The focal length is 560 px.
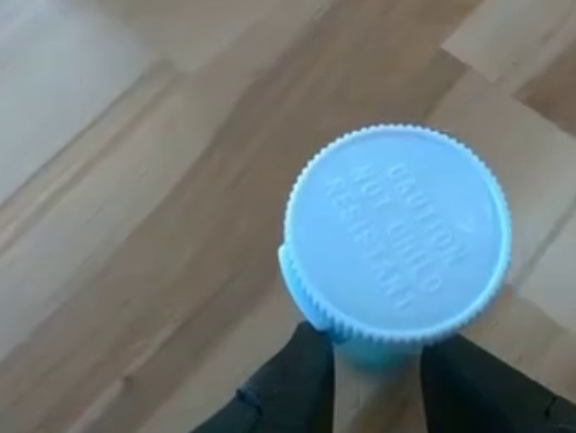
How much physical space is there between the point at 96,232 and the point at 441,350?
0.298ft

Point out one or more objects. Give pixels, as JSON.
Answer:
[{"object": "bluish medicine bottle", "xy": [396, 239]}]

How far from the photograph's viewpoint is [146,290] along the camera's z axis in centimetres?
13.5

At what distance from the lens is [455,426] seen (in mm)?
82

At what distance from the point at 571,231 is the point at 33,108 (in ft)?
0.464

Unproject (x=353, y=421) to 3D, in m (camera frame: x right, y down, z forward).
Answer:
(0.014, 0.044, 0.117)

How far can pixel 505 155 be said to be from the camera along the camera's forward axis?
0.441ft

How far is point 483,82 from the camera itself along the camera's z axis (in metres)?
0.142

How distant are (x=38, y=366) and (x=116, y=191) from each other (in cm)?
4.5

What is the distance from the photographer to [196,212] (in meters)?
0.140

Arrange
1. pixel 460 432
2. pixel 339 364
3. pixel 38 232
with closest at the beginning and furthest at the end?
pixel 460 432, pixel 339 364, pixel 38 232

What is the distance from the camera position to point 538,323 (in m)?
0.119

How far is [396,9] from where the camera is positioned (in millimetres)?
153

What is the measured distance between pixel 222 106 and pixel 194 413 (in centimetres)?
7.7

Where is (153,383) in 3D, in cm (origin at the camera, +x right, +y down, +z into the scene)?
(-3.0, 3.8, 12.7)

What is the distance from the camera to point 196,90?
153mm

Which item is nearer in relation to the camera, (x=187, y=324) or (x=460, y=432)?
(x=460, y=432)

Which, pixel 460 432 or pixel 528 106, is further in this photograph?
pixel 528 106
